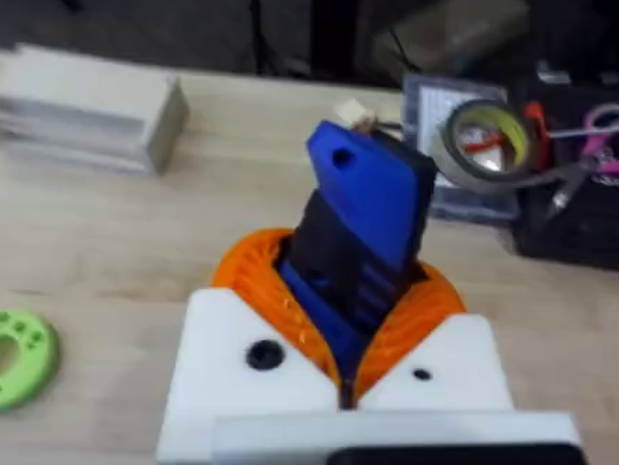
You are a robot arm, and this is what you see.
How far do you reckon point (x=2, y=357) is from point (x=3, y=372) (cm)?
1.5 cm.
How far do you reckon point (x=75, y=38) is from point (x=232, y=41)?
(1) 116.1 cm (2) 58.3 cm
(2) 58.3 cm
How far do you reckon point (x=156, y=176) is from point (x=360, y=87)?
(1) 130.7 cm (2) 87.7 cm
(1) 130.7 cm
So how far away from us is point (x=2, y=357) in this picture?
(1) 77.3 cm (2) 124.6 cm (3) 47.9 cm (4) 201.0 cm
(3) 47.9 cm
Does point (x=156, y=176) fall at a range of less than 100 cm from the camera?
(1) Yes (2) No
(1) Yes
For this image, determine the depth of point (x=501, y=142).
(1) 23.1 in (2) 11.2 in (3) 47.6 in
(1) 23.1 in
